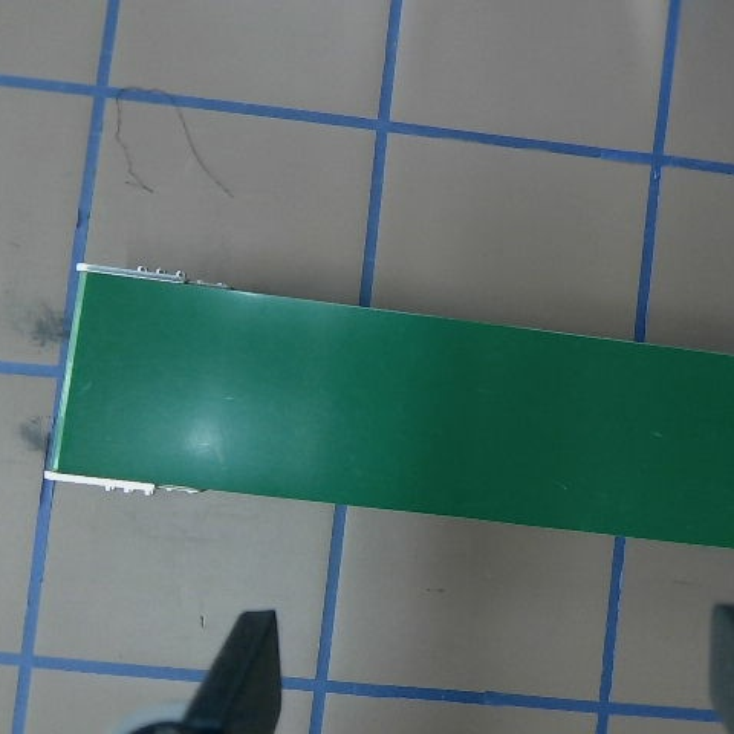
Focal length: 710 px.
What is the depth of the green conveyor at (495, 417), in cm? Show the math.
Real size ≈ 14.5 cm
Edges: (483, 517), (506, 327)
Size in the image = √((506 - 483)² + (517 - 327)²) = 191 px
Depth = focal length × real size / size in the image = 710 × 14.5 / 191 = 53.9 cm
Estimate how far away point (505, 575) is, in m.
0.602
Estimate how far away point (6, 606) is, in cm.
57.7
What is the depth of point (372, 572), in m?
0.596
